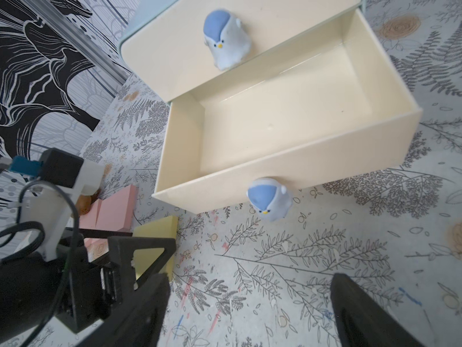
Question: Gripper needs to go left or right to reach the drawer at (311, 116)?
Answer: right

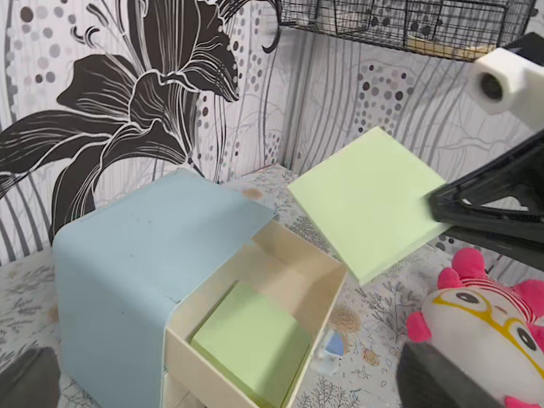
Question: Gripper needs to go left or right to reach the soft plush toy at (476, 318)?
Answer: right

